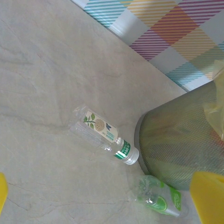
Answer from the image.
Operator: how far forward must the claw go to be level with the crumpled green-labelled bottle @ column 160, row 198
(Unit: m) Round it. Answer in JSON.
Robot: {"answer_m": 0.19}
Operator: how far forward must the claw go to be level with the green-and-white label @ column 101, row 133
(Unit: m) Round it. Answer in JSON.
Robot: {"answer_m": 0.22}
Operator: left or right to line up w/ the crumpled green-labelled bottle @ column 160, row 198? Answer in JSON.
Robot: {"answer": "right"}
